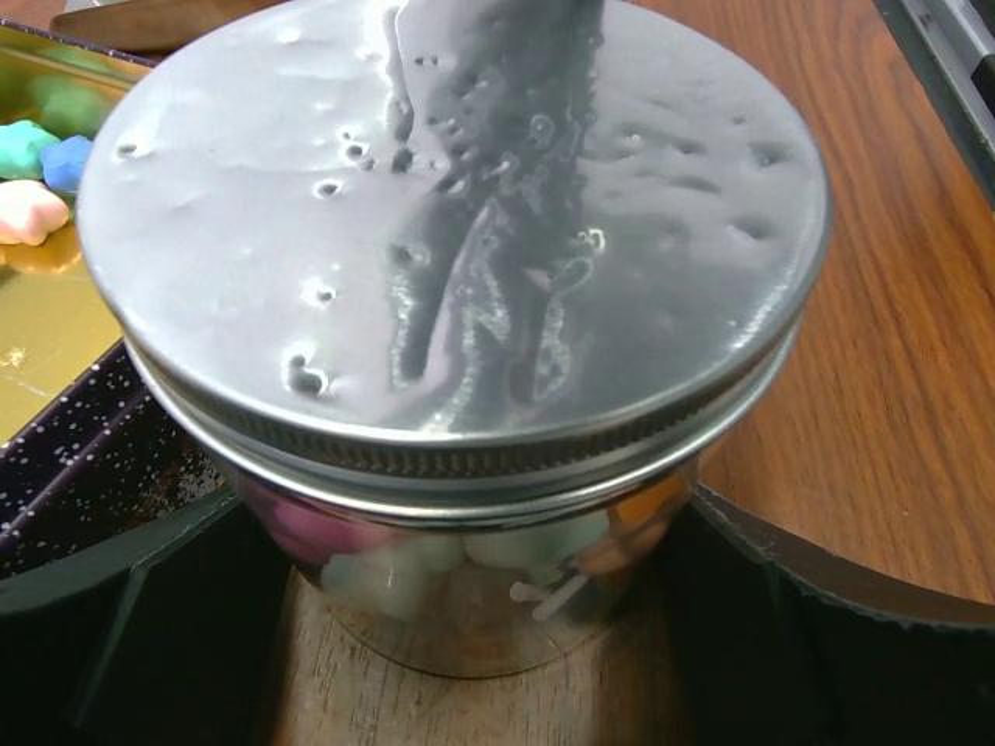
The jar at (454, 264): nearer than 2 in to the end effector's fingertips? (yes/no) no
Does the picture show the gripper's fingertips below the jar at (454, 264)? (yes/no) yes
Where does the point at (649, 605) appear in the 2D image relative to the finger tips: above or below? below
